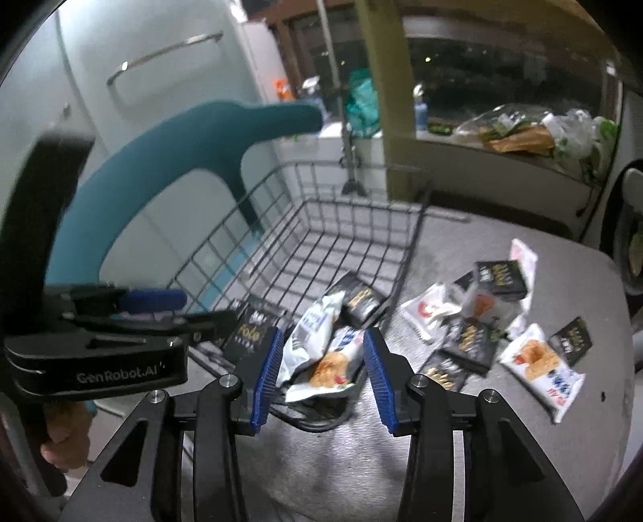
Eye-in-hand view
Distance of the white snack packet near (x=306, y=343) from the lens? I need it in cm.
20.0 centimetres

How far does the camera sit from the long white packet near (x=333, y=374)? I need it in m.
0.185 metres

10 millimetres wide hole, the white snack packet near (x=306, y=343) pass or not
no

